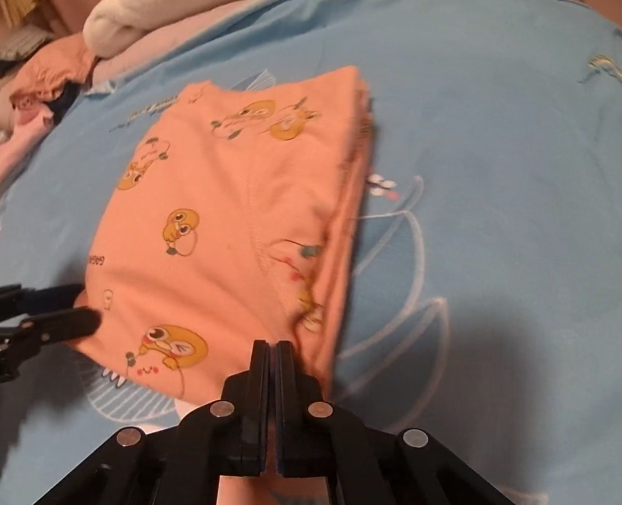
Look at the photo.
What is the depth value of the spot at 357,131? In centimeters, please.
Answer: approximately 16.1 centimeters
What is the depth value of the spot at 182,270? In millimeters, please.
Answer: approximately 139 millimeters
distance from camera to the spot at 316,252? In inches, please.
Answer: approximately 5.1 inches
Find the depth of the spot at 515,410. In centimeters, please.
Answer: approximately 8.9 centimeters
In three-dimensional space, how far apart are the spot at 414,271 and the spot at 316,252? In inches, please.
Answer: approximately 1.8 inches
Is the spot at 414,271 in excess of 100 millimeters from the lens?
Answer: yes
